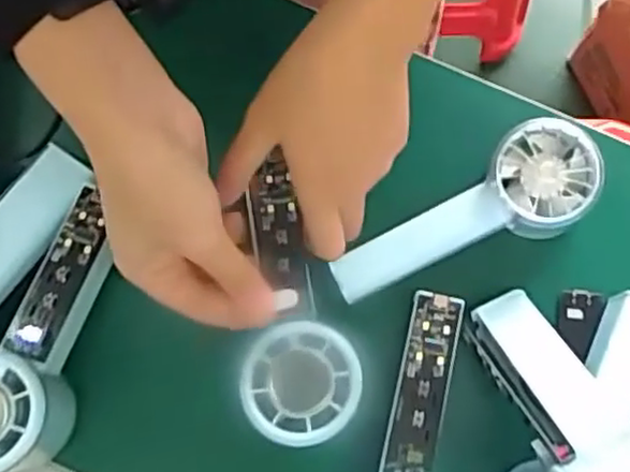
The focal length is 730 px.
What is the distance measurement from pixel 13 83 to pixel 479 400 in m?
0.330

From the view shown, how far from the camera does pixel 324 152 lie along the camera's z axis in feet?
1.140

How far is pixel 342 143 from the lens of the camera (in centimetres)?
34.0

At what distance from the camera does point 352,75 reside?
1.053 ft

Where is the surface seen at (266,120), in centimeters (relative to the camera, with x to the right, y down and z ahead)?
(-2.3, -5.7, 36.1)

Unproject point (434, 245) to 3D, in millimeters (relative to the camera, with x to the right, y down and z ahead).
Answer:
(64, 4, 386)

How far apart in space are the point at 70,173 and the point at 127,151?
0.114 metres

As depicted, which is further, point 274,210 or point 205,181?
point 274,210

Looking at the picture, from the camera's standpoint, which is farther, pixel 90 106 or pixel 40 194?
pixel 40 194

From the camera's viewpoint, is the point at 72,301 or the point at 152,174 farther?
the point at 72,301

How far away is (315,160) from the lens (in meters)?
0.355

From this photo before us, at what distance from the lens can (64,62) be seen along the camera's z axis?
0.985ft

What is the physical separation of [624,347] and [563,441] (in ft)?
0.228

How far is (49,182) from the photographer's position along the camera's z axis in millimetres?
411

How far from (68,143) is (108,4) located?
0.115 m

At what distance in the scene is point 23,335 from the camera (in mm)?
385

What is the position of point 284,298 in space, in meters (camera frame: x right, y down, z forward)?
(-0.014, 0.031, 0.374)

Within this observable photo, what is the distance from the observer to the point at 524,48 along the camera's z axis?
1200mm

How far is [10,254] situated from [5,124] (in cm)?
8.7

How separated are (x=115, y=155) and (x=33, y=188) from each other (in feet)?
0.393

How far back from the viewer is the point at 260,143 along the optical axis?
36.8cm
